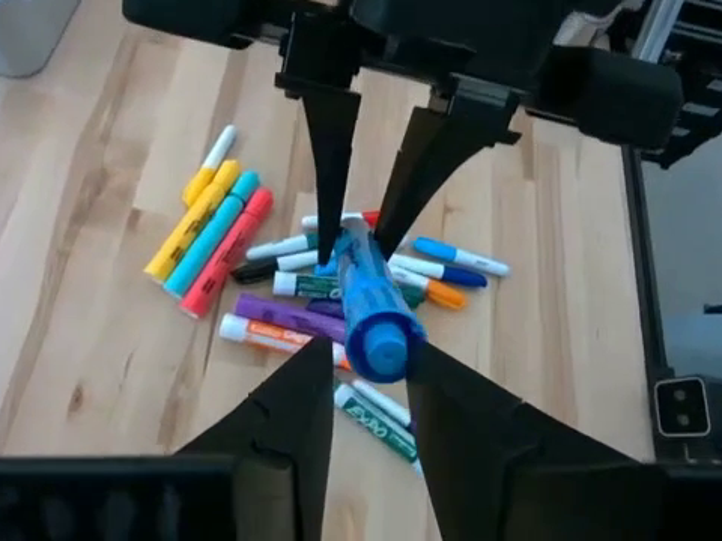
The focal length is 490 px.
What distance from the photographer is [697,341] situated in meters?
0.712

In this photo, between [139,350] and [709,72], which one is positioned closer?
[139,350]

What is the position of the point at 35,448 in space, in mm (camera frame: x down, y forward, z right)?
(120, 309, -220)

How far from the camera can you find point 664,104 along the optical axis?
16.7 centimetres

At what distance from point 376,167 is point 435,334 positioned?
15.9 centimetres

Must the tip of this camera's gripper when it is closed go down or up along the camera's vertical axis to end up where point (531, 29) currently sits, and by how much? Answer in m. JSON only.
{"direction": "up", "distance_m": 0.076}

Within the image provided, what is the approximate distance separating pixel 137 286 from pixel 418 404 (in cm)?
32.3

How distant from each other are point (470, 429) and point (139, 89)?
1.482 ft

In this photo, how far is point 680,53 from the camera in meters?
0.589

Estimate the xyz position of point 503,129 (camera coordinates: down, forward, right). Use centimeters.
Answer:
(-4.8, 16.9, 4.8)

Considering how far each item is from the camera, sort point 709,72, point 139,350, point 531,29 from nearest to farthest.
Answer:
point 531,29
point 139,350
point 709,72

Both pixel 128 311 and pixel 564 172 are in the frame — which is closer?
pixel 128 311

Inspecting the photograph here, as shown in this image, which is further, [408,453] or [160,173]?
[160,173]

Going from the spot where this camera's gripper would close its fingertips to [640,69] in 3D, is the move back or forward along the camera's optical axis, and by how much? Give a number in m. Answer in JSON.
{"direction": "forward", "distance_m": 0.058}

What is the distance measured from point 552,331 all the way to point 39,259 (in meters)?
0.418

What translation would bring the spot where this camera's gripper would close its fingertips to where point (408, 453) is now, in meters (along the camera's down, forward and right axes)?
(0.109, 0.237, 0.031)

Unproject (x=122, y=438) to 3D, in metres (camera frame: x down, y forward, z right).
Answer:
(0.116, 0.324, -0.166)

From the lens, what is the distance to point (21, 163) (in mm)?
377

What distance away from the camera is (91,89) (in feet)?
1.357

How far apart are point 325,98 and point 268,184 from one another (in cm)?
26.4

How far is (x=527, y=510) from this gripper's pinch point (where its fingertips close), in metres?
0.055

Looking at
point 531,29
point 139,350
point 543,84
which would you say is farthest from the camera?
point 139,350

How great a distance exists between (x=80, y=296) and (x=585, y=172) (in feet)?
1.541

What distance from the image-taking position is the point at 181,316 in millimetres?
362

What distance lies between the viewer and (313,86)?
0.160 meters

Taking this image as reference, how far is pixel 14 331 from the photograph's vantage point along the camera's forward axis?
332 millimetres

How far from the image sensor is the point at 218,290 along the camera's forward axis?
1.210 ft
